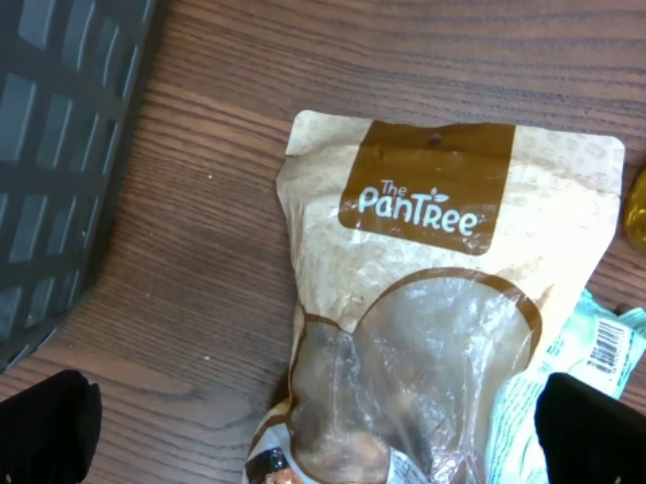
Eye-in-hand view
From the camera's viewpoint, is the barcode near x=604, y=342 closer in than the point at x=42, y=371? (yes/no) Yes
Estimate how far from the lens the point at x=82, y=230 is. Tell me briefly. Approximately 0.196 m.
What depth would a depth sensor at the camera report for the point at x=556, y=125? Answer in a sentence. I'd estimate 0.241 m.
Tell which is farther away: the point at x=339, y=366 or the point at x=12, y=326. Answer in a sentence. The farther one is the point at x=339, y=366.
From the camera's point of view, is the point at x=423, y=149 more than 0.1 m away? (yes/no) Yes
